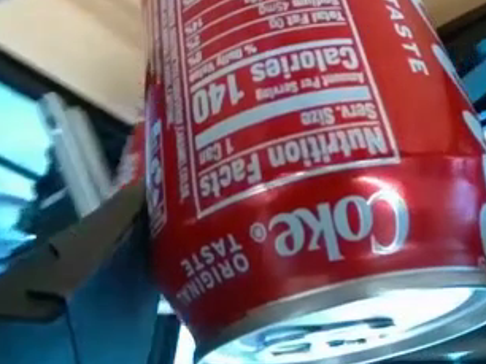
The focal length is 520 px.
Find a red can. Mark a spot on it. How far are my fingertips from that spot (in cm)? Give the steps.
Where the fingertips would meet: pixel (348, 210), depth ~ 10.9 cm
Red can: pixel (307, 102), depth ~ 7.8 cm
Ahead = object depth - fingertip depth = 7.8 - 10.9 = -3.1 cm
Right of the fingertips ~ -0.9 cm
Down from the fingertips ~ -2.1 cm
Straight-line distance = sqrt(ahead**2 + right**2 + down**2) = sqrt((-3.1)**2 + (-0.9)**2 + (-2.1)**2) = 3.9 cm
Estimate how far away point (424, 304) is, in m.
0.08
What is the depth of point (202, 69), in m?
0.09
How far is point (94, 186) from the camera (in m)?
0.29
